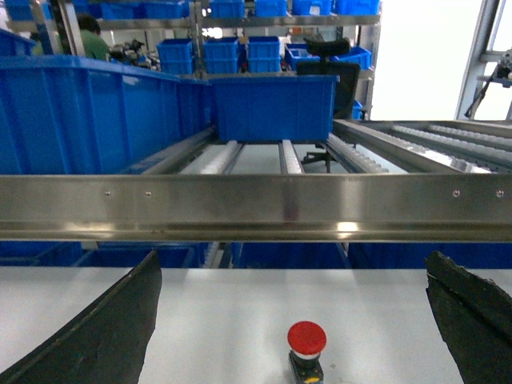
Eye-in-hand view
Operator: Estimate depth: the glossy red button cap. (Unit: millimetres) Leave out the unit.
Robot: 317
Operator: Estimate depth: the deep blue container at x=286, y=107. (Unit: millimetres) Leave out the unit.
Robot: 884
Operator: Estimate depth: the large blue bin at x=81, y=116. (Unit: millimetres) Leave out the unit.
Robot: 432
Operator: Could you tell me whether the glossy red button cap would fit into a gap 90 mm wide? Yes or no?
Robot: Yes.
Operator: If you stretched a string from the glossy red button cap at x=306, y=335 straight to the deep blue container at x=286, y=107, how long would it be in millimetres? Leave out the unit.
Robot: 687
